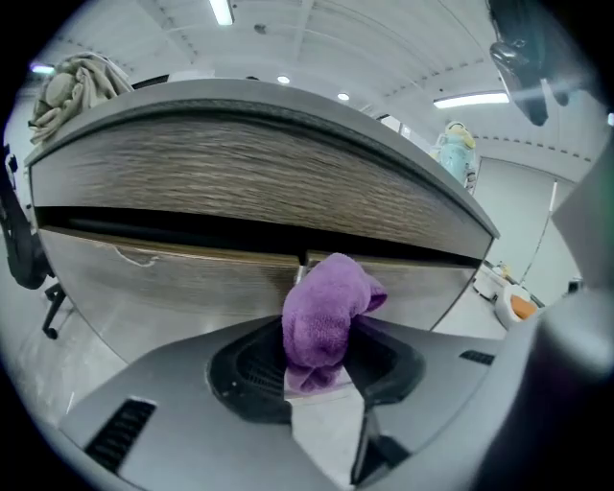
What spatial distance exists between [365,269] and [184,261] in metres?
0.134

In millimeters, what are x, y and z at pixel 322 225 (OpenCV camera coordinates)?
(7, -11, 84)

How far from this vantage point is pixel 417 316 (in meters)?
0.199

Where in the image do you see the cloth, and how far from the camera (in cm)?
[326, 317], 6.9 cm

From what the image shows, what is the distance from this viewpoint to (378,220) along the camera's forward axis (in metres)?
0.090

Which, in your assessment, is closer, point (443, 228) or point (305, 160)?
point (305, 160)

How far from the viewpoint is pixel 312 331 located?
0.226 ft

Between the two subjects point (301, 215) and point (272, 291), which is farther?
point (272, 291)

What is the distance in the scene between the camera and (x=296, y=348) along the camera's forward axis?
0.072m

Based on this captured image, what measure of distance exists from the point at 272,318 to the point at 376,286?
77 mm

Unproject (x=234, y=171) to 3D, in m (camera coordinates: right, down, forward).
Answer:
(-0.036, -0.035, 0.060)

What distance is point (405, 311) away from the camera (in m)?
0.172

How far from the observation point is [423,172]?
0.259ft

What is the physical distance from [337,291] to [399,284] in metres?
0.107

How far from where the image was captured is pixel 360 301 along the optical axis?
8.0cm

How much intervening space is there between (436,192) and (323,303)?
12.0 cm

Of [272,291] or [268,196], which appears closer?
[268,196]

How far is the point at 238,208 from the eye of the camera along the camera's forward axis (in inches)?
2.68

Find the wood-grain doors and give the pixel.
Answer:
(174,279)
